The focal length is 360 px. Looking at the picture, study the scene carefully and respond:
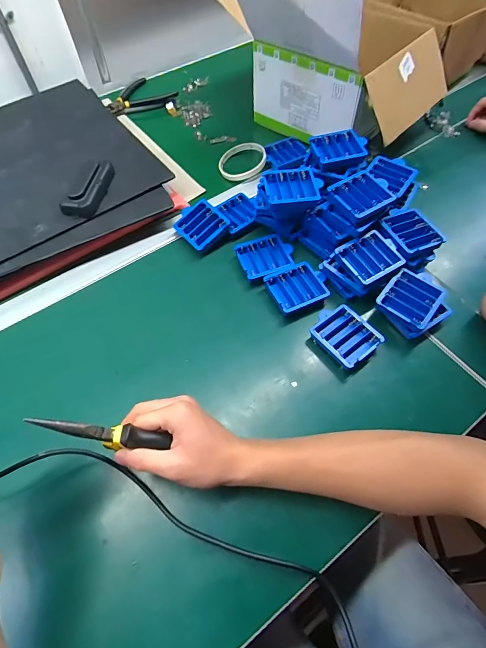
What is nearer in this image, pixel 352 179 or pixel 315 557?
pixel 315 557

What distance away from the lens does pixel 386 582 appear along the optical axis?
17.67 inches

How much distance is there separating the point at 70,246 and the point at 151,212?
124 millimetres

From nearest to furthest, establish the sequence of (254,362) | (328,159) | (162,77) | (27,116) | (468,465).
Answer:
(468,465) < (254,362) < (328,159) < (27,116) < (162,77)

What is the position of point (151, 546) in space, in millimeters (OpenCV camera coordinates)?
(-88, 214, 344)

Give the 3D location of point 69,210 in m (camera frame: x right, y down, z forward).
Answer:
(-0.245, -0.160, 0.507)

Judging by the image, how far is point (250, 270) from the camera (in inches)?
19.76

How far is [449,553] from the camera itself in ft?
2.516

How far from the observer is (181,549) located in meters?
0.340

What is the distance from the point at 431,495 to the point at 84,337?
0.408m

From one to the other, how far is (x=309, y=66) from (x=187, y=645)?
728mm

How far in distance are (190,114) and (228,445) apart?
0.659 m

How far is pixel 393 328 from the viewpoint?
0.460 metres

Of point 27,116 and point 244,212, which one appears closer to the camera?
point 244,212

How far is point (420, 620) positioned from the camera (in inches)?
16.53

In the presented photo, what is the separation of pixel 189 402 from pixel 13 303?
32.0cm

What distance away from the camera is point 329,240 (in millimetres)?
497

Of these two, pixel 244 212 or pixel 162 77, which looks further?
pixel 162 77

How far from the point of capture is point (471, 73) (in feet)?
2.374

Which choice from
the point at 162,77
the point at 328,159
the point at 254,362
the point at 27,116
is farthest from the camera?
the point at 162,77

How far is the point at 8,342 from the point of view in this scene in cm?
41.6

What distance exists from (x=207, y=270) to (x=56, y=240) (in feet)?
0.711

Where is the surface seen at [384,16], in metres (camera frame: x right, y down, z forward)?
(0.267, -0.581, 0.676)
